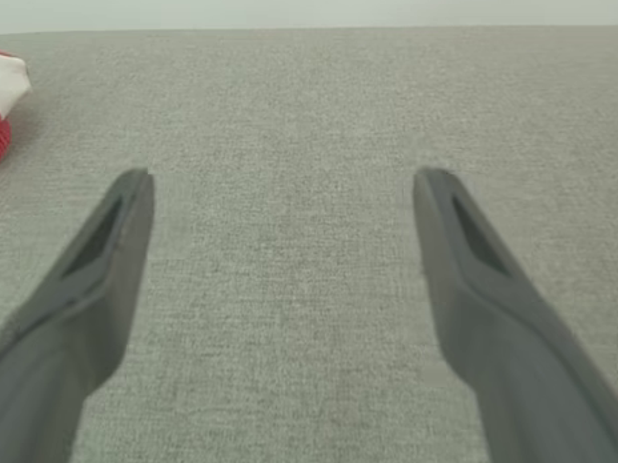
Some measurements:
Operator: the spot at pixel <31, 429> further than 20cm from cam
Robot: No
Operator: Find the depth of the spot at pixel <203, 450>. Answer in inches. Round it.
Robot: 8in
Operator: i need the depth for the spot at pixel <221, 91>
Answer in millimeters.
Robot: 376mm
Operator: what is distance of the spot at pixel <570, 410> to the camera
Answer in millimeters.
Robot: 72mm
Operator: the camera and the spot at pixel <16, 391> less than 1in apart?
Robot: No
